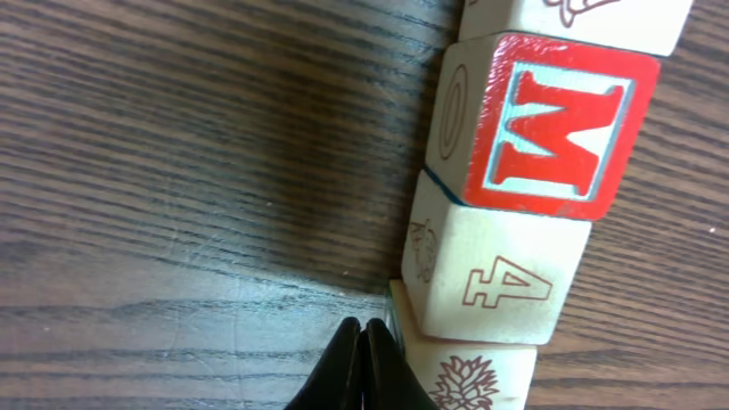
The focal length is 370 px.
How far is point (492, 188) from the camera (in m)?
0.068
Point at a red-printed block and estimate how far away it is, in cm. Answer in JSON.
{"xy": [542, 100], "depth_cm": 6.3}
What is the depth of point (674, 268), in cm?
11.3
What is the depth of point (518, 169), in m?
0.067
